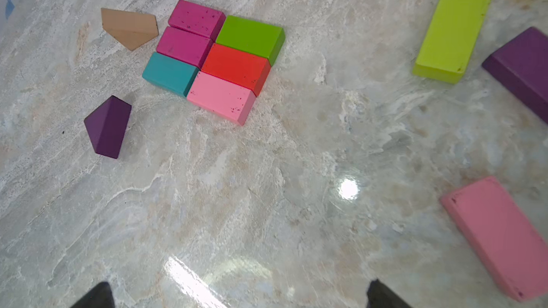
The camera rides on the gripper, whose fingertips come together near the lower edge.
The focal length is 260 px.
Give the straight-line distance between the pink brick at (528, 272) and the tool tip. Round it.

16 centimetres

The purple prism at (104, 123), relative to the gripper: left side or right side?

left

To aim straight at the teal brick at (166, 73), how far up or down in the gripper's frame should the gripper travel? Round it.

up 3 centimetres

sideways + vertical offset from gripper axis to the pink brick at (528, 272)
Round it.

right 16 centimetres and down 3 centimetres

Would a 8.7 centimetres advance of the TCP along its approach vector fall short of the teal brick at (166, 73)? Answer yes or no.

yes

